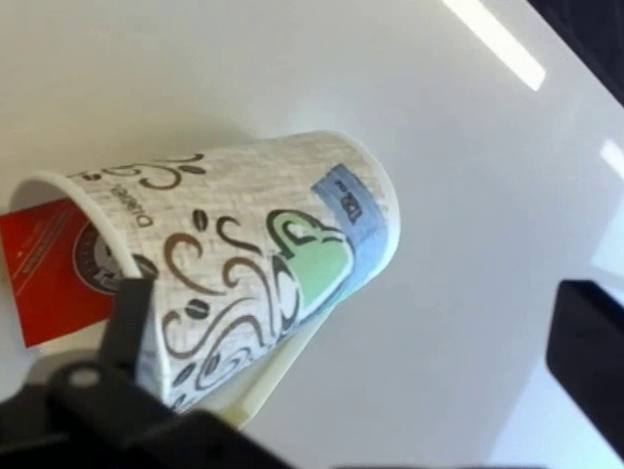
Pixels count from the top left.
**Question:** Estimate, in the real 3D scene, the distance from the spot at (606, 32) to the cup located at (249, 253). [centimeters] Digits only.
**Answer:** 178.4

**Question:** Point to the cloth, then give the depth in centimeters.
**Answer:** not found

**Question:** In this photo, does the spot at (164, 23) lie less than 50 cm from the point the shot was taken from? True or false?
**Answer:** true

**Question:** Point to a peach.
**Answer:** not visible

